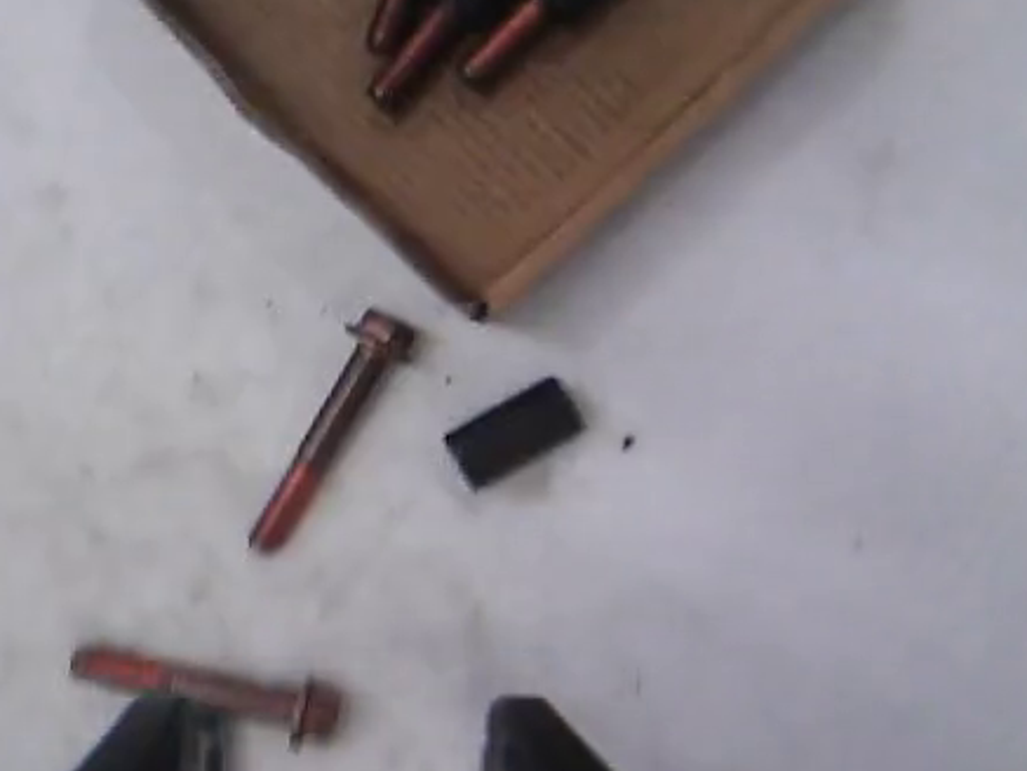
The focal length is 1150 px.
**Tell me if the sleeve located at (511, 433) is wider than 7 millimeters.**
Yes

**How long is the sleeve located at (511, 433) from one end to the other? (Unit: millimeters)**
33

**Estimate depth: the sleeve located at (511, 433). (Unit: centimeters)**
29.4

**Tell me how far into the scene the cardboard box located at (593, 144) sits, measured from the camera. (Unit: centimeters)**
30.5

